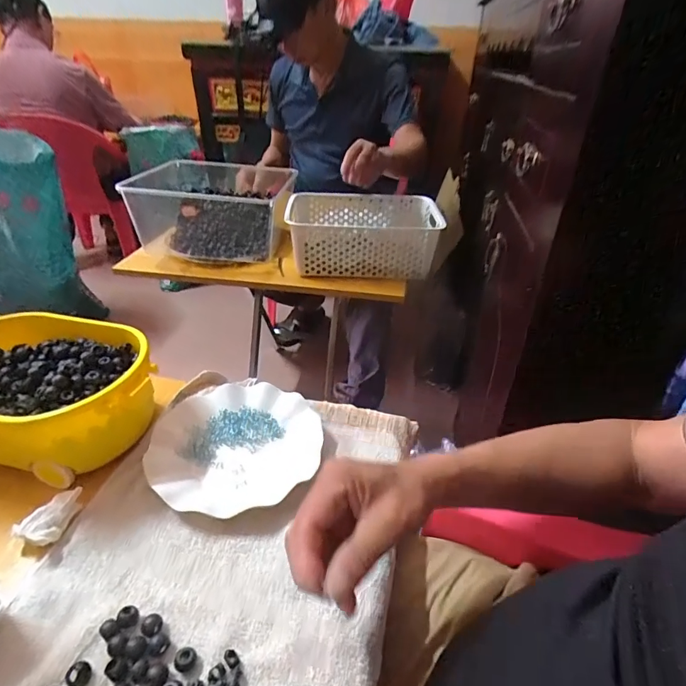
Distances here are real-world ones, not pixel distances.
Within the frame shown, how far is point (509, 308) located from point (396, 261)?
248 mm

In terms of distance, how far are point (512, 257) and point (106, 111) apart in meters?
1.617

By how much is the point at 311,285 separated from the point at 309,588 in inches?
25.52

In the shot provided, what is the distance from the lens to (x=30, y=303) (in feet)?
4.885

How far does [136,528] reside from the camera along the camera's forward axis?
0.404 meters

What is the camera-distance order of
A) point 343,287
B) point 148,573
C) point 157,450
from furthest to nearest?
point 343,287 > point 157,450 > point 148,573

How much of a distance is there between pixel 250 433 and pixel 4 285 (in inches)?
56.04

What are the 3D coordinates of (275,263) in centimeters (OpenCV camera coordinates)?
(-14.0, -16.5, 90.3)

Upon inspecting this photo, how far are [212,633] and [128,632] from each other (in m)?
0.063

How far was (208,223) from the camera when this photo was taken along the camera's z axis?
0.870m

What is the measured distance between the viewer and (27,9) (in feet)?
5.014

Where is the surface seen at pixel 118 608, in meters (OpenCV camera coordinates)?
(-0.181, 0.216, 0.347)

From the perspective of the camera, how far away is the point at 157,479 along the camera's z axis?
0.434 metres

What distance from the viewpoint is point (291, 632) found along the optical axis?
0.334m

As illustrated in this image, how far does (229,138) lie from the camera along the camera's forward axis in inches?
71.93

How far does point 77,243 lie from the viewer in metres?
2.276

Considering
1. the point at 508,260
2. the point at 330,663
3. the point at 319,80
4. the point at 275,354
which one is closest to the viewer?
the point at 330,663

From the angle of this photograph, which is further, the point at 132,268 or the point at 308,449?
the point at 132,268

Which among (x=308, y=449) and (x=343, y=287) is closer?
(x=308, y=449)

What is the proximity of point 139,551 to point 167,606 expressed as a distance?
2.39 inches

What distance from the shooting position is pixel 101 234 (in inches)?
88.55

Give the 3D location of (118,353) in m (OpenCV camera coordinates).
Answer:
(-0.253, 0.012, 0.493)

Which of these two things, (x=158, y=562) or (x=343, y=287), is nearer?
(x=158, y=562)
